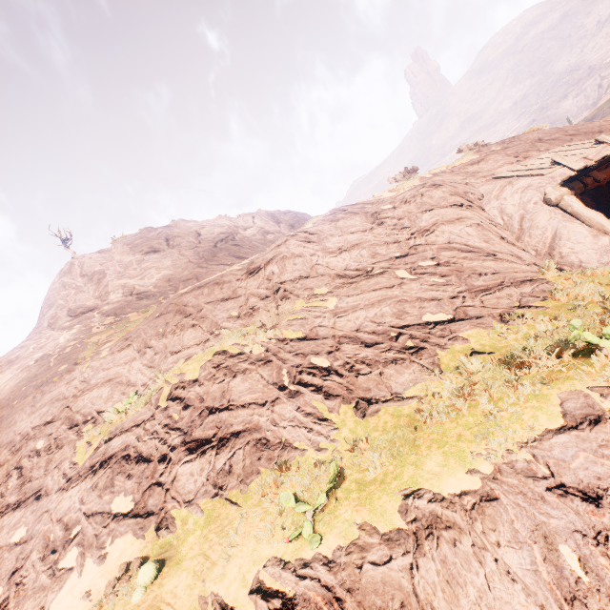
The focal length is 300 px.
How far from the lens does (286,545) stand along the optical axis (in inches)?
129

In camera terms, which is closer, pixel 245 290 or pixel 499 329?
pixel 499 329

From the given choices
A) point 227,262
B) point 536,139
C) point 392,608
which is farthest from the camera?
point 227,262

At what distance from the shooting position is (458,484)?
3.02m

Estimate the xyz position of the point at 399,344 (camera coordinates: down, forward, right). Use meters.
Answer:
(0.78, 6.05, 1.88)

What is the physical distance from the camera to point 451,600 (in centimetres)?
246

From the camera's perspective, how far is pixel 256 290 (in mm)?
10672

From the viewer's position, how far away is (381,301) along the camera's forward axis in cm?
743

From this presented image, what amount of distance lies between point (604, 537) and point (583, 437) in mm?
830

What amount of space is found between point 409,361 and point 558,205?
24.6 feet

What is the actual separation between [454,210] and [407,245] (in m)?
2.00

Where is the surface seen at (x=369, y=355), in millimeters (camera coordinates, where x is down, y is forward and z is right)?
(995, 6066, 1280)

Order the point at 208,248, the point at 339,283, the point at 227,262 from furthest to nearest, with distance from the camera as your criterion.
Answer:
the point at 208,248 → the point at 227,262 → the point at 339,283

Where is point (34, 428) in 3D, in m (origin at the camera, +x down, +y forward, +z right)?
(4.07, 10.05, -8.90)

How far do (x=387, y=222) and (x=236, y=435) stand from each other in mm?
8497

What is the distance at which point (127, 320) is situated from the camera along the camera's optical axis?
1764 cm

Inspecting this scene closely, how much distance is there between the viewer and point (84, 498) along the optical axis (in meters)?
5.78

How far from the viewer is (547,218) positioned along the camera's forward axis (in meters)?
8.59

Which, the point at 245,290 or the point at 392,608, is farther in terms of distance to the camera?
the point at 245,290

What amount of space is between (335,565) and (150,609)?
221 centimetres

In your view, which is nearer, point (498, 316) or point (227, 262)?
point (498, 316)

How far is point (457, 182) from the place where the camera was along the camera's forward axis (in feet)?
37.4

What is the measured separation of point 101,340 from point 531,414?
17.1 metres
